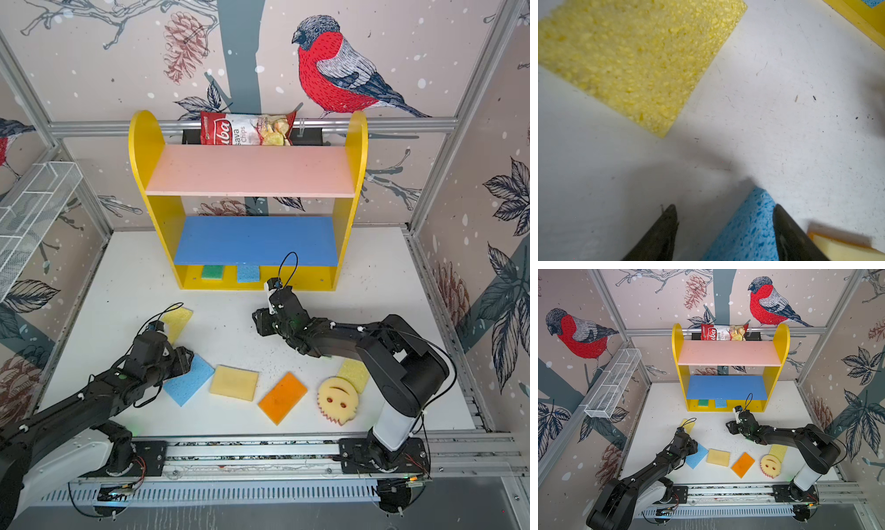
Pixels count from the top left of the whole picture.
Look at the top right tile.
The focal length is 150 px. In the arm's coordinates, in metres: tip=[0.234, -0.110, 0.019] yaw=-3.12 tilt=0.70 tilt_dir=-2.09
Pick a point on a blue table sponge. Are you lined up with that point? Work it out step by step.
Blue table sponge: at (751, 225)
Spot straight below the gripper: (713, 203)
Error right in the picture: about 0.023 m
Error up in the picture: about -0.013 m
Picture right, in the arm's axes = (cos(yaw), sin(yaw)) = (cos(-3.12), sin(-3.12)) = (-1.000, -0.022)
Picture up, in the arm's axes = (-sin(yaw), cos(yaw)) = (0.022, -1.000)
Move = error right * picture right + error up * picture up = 0.023 * (-1.000, -0.022) + (-0.013) * (0.022, -1.000) = (-0.023, 0.012) m
Goal = tip + move = (0.234, -0.110) + (-0.023, 0.012) = (0.211, -0.098) m
Length of the move = sqrt((-0.023)^2 + 0.012^2) = 0.026 m
Lined up (within 0.02 m)? 0.026 >= 0.02, so no
